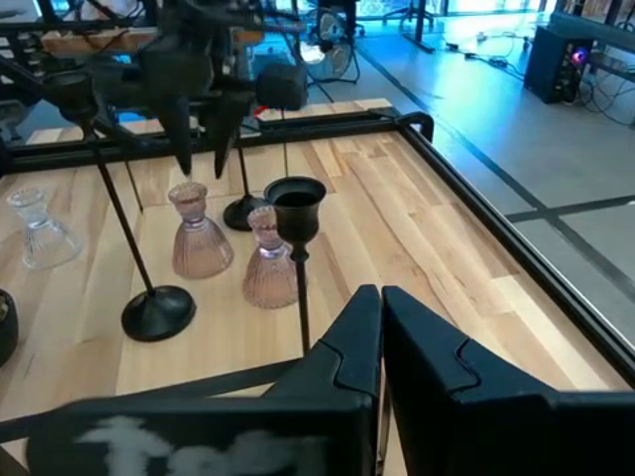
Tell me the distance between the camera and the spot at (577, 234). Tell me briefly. Around 2.15 m.
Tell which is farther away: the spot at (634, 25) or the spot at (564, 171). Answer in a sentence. The spot at (634, 25) is the farther one.
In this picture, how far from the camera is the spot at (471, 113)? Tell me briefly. 3.43 m from the camera.
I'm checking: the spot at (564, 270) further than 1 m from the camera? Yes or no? Yes
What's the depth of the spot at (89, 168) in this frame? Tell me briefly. Approximately 0.78 m.
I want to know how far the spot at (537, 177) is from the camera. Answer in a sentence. I'd say 2.61 m.
